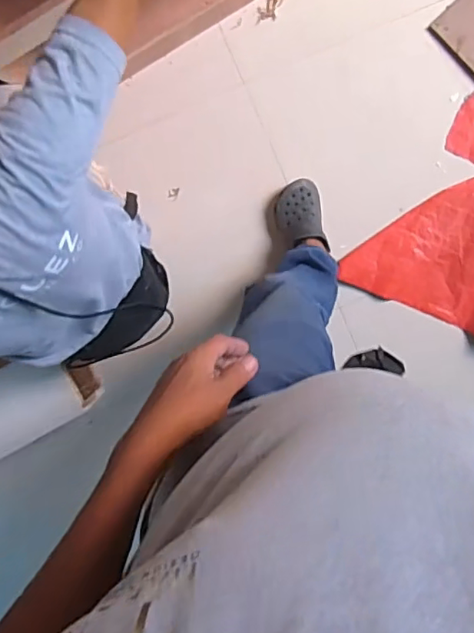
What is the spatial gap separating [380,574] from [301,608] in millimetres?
40

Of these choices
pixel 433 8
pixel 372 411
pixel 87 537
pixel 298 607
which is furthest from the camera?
pixel 433 8

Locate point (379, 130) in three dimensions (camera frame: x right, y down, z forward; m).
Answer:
(0.353, -0.461, 1.277)

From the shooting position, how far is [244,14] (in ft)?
4.008

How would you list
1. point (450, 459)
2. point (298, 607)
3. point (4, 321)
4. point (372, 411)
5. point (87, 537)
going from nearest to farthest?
point (298, 607)
point (450, 459)
point (372, 411)
point (87, 537)
point (4, 321)

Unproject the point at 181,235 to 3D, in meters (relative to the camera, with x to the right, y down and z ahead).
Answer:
(-0.133, -0.210, 1.383)

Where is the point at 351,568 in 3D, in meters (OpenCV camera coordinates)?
(0.049, 0.099, 0.249)

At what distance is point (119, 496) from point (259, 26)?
111.2 centimetres

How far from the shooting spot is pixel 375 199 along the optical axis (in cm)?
130.7

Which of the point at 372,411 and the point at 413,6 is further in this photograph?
the point at 413,6

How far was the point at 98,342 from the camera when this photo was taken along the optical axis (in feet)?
3.437

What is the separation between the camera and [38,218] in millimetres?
656

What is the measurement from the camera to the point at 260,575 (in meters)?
0.244

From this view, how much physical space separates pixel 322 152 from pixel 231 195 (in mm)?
250

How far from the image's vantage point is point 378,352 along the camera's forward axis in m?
0.594

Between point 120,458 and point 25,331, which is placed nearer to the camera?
point 120,458

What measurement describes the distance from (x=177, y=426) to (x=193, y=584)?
289mm

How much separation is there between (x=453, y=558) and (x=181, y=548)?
0.119 metres

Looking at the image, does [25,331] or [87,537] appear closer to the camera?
[87,537]

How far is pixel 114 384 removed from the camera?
141.7 centimetres

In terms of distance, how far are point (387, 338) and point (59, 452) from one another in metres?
0.947

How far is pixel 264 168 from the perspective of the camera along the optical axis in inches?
51.80

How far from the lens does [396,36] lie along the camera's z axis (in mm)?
1209
